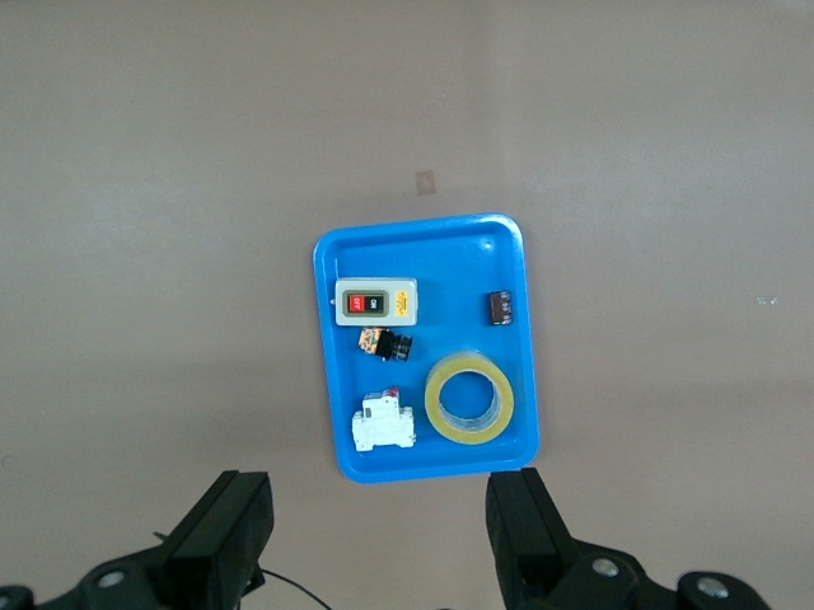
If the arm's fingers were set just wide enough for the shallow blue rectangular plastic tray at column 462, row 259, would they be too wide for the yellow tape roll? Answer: Yes
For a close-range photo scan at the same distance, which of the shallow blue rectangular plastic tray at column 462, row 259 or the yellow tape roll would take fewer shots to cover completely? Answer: The yellow tape roll
